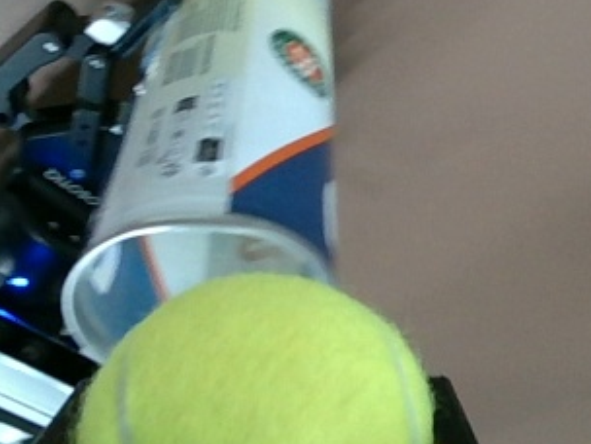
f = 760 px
Of the pair the surface at column 199, row 78 and the surface at column 26, row 213, the one farther out is the surface at column 26, row 213.
The surface at column 156, row 240 and the surface at column 310, row 263 sit about 4.6 centimeters from each other.
Between the surface at column 382, row 312 and the surface at column 584, row 123, the lens is nearest to the surface at column 584, row 123.
The distance between the camera and the surface at column 8, row 304 comes out to 35.5 centimeters.
